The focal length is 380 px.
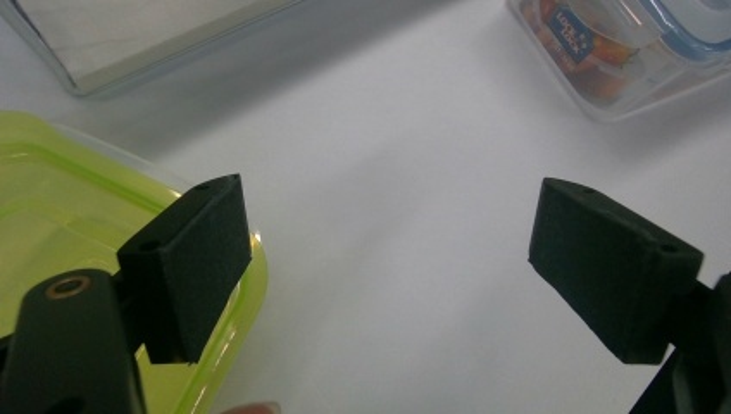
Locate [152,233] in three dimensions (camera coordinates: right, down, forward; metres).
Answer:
(-0.042, 0.005, 0.074)

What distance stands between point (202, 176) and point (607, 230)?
16.3 centimetres

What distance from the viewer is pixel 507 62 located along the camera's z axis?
24.2 centimetres

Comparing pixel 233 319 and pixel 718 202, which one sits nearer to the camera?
pixel 233 319

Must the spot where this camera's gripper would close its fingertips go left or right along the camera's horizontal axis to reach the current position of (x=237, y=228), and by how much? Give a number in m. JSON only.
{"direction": "left", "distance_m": 0.038}

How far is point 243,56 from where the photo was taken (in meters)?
0.205

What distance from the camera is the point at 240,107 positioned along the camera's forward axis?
0.637ft

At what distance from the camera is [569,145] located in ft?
0.744

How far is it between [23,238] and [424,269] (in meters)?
0.173

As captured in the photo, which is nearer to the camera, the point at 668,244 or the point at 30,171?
the point at 668,244

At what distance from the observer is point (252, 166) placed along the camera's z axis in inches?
7.24

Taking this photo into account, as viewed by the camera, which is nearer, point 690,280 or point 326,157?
point 690,280

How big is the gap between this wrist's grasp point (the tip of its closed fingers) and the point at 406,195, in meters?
0.088

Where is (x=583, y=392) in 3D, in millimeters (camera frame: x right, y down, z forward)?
(102, 87, 174)

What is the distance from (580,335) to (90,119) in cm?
26.0

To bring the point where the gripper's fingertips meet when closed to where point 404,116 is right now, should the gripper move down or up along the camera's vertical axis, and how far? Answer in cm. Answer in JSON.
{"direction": "up", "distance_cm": 4.7}

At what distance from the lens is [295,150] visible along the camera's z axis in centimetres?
19.1

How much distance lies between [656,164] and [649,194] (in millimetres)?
24

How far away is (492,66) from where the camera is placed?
0.780 feet

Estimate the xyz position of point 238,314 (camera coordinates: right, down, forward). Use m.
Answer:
(-0.054, 0.046, 0.159)

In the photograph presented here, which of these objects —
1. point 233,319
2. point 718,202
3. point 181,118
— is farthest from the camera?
point 718,202

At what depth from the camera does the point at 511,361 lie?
0.173 metres

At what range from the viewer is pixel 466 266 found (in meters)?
0.186

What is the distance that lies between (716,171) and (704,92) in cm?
6.6

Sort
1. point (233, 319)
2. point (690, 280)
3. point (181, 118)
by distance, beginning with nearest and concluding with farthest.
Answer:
point (690, 280), point (233, 319), point (181, 118)

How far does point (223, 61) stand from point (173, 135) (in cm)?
5.1

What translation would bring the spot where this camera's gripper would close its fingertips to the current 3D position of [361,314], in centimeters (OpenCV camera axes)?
(-0.7, 5.3, 6.1)
